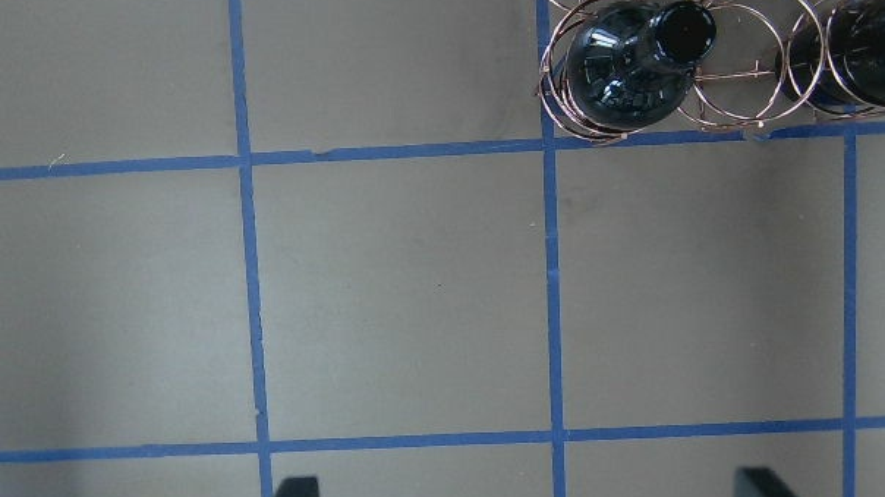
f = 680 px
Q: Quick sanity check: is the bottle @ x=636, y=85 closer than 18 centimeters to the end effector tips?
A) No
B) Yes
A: A
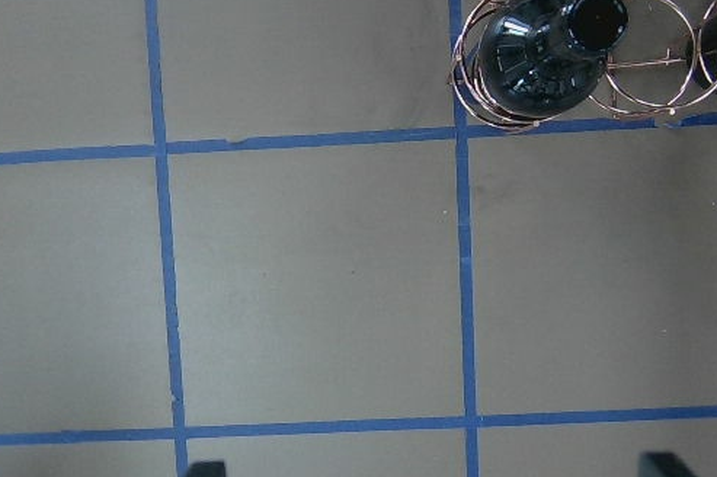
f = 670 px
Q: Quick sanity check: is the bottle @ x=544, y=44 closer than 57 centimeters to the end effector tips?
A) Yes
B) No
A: A
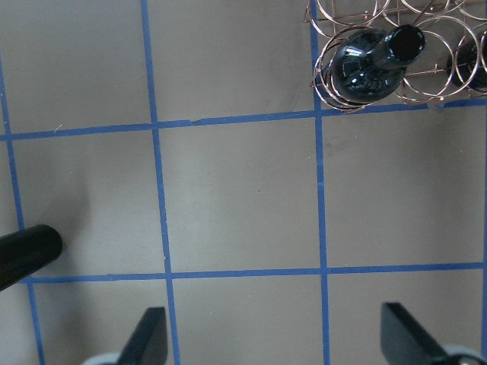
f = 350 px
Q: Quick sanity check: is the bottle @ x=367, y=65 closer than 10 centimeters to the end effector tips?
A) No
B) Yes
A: A
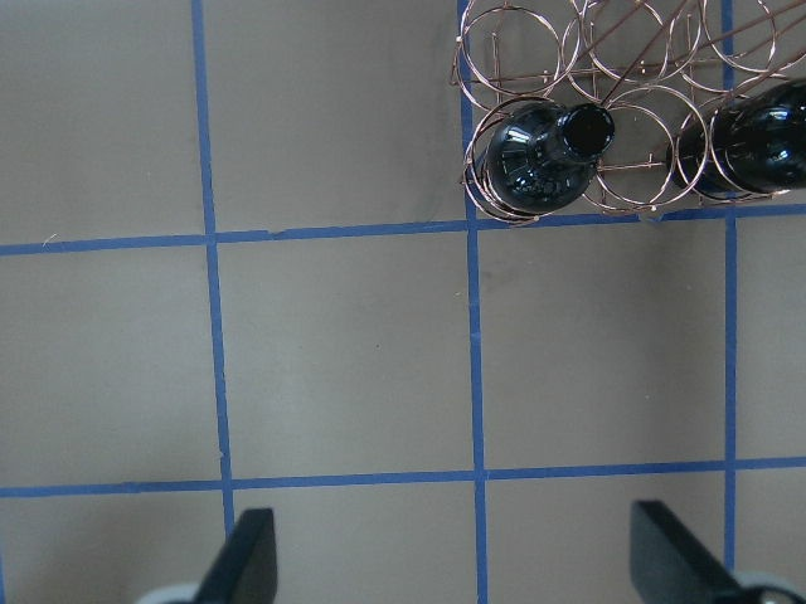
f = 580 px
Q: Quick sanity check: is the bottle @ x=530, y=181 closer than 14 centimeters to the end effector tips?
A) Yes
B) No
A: B
